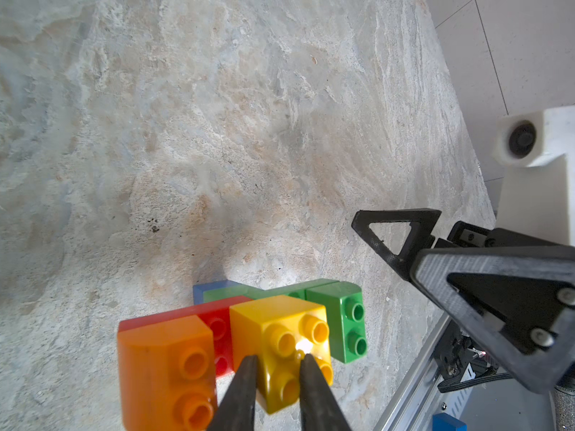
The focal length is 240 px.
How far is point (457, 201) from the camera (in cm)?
45.8
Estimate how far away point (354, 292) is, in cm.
12.7
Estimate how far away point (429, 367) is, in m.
0.359
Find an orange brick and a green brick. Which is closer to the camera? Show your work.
Orange brick: pixel (165, 352), depth ≈ 7.2 cm
Green brick: pixel (340, 297), depth ≈ 12.2 cm
Depths: 7.2 < 12.2
Closer to the camera: orange brick
